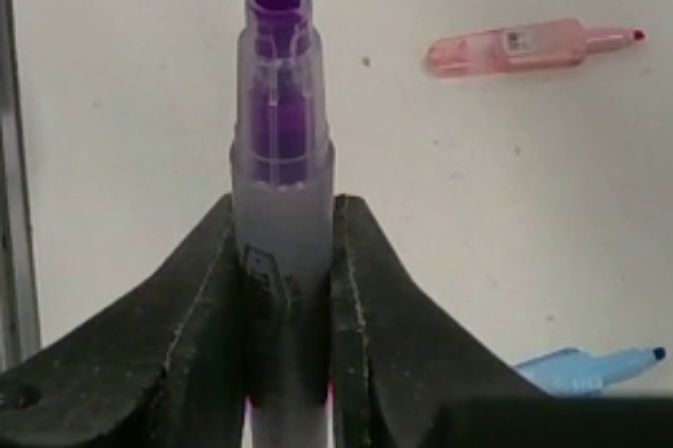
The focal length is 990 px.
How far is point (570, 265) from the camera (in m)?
0.471
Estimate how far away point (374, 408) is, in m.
0.074
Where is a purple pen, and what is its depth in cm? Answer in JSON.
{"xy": [281, 159], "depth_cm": 10.3}
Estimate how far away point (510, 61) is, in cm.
53.4
